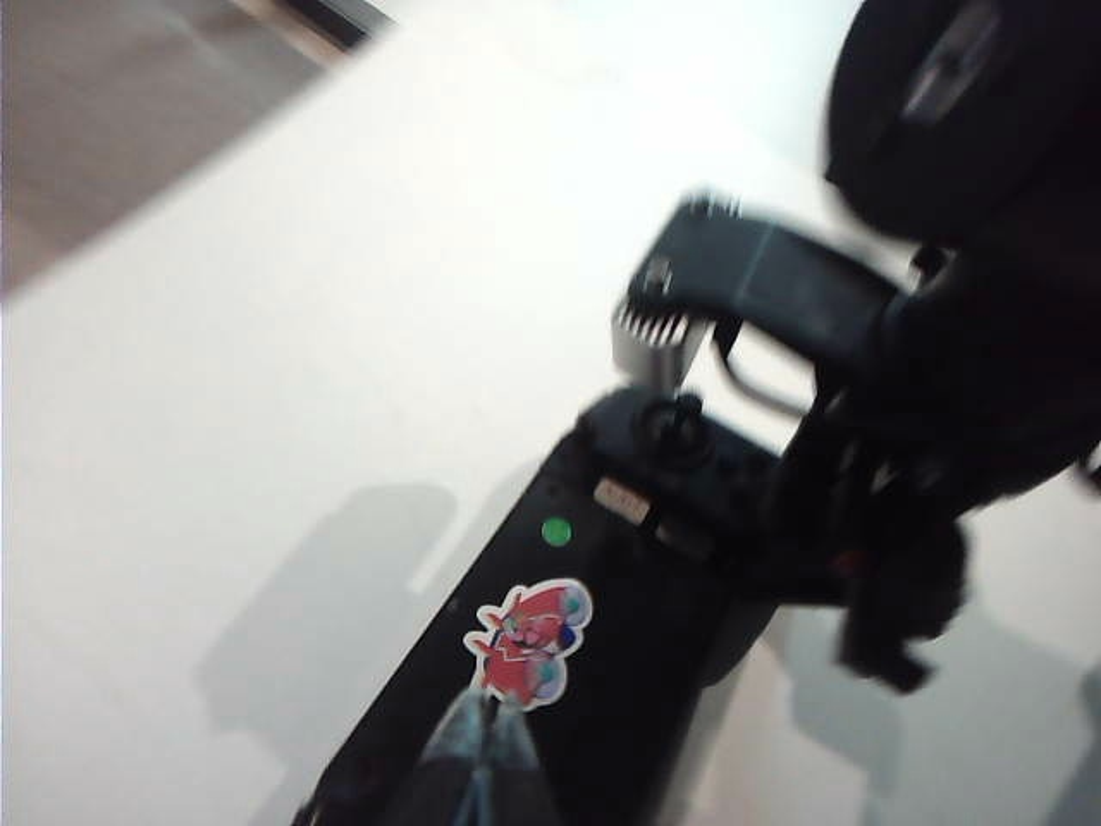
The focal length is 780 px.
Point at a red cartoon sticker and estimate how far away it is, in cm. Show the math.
Pixel: (525, 644)
Opposite edges: (501, 697), (544, 581)
Apparent span = √((544 − 501)² + (697 − 581)²) = 124 px
True span ≈ 3.8 cm
Depth = focal length × true span / apparent span = 780 × 3.8 / 124 = 23.9 cm
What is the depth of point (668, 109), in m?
0.45
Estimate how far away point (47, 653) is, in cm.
22.1
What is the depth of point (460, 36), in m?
0.43
